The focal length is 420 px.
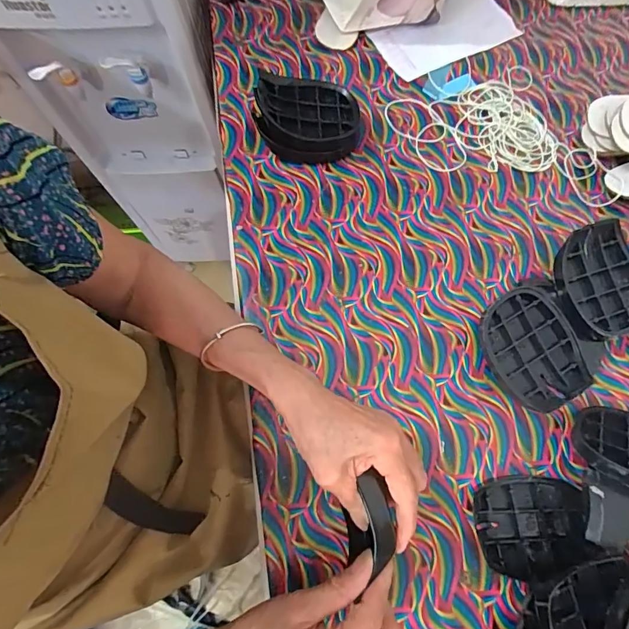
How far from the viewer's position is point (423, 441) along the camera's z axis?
40.1 cm

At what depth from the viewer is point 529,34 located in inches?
23.69

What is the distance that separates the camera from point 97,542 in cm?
39.7

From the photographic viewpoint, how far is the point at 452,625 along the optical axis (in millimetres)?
347

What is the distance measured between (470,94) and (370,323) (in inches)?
14.32

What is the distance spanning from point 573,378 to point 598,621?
0.204 m

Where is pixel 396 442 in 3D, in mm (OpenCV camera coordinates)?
(62, 94, 295)

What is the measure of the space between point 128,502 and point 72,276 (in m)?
0.214

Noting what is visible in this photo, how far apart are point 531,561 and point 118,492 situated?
15.08 inches

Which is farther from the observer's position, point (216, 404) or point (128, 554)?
point (216, 404)

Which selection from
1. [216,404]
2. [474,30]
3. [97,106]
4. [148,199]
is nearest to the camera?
[216,404]

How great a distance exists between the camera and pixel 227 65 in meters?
0.599

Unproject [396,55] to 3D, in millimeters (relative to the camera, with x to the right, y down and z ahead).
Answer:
(124, -374, 606)

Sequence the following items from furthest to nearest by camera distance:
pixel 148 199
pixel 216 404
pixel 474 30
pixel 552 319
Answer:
1. pixel 148 199
2. pixel 474 30
3. pixel 216 404
4. pixel 552 319

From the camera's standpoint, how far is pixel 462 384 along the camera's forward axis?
420 mm

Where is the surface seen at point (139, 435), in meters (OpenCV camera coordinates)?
(-0.165, 0.118, 0.418)

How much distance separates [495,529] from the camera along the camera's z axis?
1.203 feet

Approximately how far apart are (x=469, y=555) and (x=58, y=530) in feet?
1.082

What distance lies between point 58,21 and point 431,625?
843 mm

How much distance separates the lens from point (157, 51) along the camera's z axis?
2.179 feet

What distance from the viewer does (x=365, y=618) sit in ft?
0.898

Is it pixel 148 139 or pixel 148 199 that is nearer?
pixel 148 139
